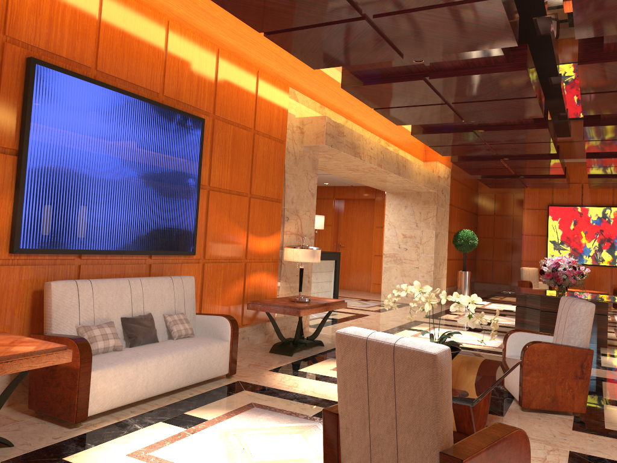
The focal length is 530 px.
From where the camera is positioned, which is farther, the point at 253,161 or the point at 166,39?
the point at 253,161

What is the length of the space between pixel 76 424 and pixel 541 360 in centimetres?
367

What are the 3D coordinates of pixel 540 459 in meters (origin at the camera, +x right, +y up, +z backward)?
(1.52, -1.64, -3.50)

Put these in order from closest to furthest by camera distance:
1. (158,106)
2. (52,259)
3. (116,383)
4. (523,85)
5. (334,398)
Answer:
(116,383)
(52,259)
(334,398)
(158,106)
(523,85)

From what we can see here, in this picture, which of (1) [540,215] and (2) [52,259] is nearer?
(2) [52,259]

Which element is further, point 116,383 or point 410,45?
point 410,45

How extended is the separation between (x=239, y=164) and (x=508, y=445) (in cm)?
473

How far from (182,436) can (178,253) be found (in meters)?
2.16

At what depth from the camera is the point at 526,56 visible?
566 cm

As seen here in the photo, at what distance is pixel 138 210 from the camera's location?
4894 millimetres

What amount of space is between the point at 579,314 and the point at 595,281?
12.4 m

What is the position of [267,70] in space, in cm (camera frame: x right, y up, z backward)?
(-53, 180, -689)

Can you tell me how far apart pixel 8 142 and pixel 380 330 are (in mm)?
6247

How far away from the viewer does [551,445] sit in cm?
378

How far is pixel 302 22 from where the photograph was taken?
4741 mm

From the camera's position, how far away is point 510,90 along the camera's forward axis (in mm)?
6390

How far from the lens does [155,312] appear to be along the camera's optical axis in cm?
475

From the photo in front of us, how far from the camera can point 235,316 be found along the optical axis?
636 cm

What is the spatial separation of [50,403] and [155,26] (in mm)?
3407

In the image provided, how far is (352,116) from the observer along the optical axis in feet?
30.5

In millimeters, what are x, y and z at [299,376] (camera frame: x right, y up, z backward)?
(-93, -1654, -5310)

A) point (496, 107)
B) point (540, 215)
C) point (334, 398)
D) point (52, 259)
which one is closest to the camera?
point (52, 259)

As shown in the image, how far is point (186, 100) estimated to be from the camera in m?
5.51
